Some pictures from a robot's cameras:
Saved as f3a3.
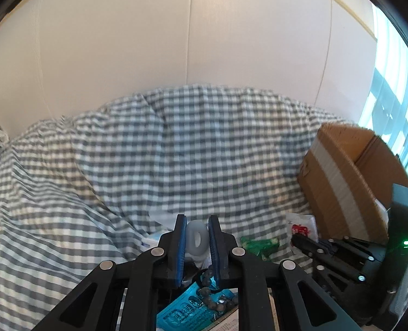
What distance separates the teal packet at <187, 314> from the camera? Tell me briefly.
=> 0.135 m, roughly.
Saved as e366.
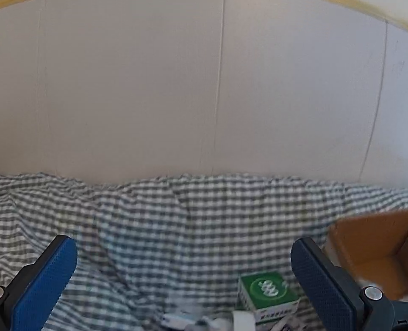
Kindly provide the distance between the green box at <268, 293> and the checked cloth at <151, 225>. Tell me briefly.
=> It comes to 0.253 m.
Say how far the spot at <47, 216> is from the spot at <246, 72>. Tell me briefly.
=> Estimated: 0.509 m.
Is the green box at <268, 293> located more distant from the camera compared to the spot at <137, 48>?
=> no
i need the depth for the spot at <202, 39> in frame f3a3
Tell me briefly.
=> Roughly 0.292 m from the viewpoint.
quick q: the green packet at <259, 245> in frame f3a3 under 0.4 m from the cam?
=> yes
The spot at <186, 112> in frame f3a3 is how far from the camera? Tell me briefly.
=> Estimated at 0.306 m.
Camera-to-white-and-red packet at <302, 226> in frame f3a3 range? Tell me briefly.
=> Roughly 0.166 m from the viewpoint.
